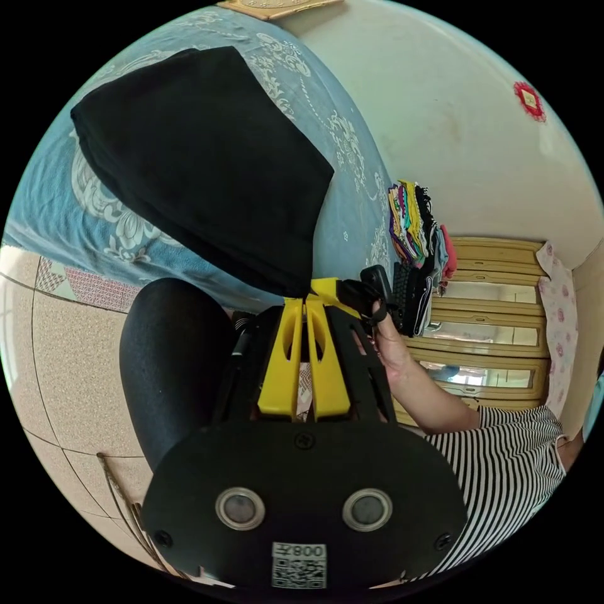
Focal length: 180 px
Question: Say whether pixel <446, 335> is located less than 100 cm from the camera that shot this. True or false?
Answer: false

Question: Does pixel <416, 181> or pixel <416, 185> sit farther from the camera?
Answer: pixel <416, 181>

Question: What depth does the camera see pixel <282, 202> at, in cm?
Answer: around 28.3 cm

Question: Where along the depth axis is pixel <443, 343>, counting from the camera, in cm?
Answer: around 165.0 cm

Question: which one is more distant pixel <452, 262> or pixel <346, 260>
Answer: pixel <452, 262>

